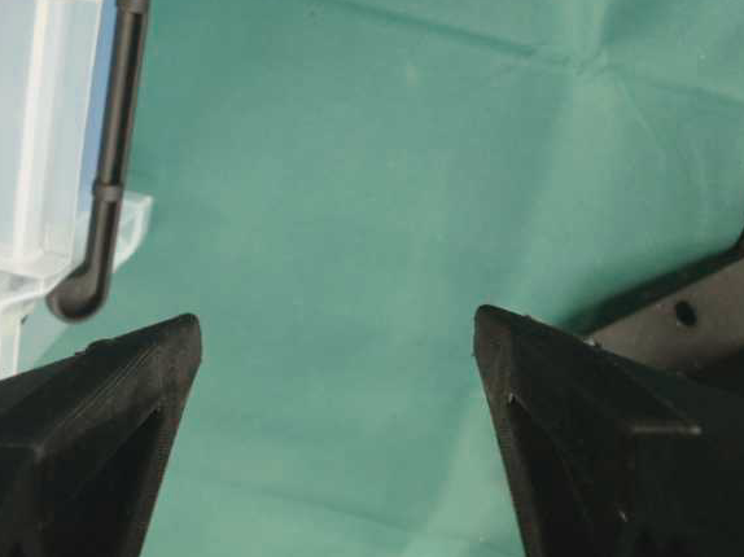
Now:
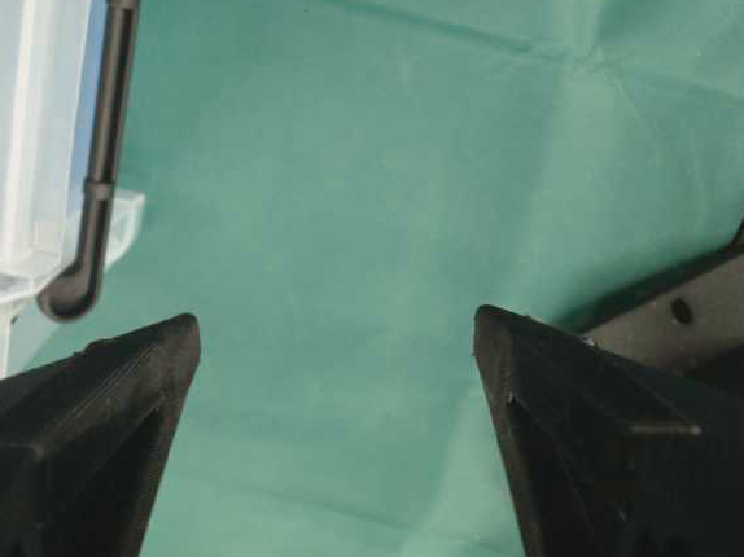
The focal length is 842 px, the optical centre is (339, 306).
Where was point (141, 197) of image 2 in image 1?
[149, 199]
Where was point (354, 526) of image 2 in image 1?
[357, 527]
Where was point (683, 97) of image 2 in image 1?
[687, 101]
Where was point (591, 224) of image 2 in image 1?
[595, 227]
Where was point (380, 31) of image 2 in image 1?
[385, 34]
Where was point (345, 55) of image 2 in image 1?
[350, 57]
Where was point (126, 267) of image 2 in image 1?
[134, 268]
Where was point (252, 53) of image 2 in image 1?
[257, 55]
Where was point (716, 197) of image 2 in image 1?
[719, 200]
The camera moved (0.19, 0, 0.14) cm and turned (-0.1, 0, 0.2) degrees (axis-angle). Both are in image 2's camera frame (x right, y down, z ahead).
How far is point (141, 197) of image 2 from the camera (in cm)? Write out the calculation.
In image 1: (149, 199)
Lens distortion: small
Corrected for the turn = (149, 199) rotated by (0.1, 0, -0.2) degrees = (149, 198)
Parallax in x = 149 - 141 = 8 px, too small to triangulate
Depth by eye ≈ 36.5 cm
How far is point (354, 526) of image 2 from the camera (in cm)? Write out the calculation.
In image 1: (357, 527)
Lens distortion: small
Corrected for the turn = (357, 527) rotated by (0.1, 0, -0.2) degrees = (358, 525)
Parallax in x = 358 - 354 = 4 px, too small to triangulate
Depth by eye ≈ 42.5 cm
